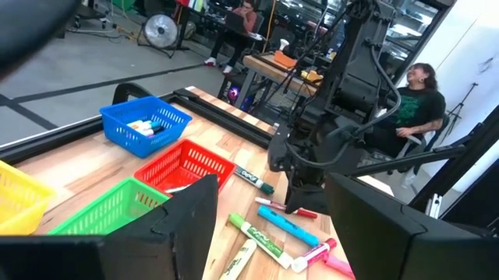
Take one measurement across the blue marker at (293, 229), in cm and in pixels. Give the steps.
True span ≈ 12.2 cm
Endpoints: (258, 208), (318, 244)
Span in the image = √((318 − 258)² + (244 − 208)²) = 70 px
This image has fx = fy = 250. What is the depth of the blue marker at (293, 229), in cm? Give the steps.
Depth = focal length × true span / span in the image = 250 × 12.2 / 70 = 43.6 cm
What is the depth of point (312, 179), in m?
0.42
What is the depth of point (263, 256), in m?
0.39
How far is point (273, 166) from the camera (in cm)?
43.0
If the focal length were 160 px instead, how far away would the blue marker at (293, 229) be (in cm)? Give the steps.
Depth = focal length × true span / span in the image = 160 × 12.2 / 70 = 27.9 cm
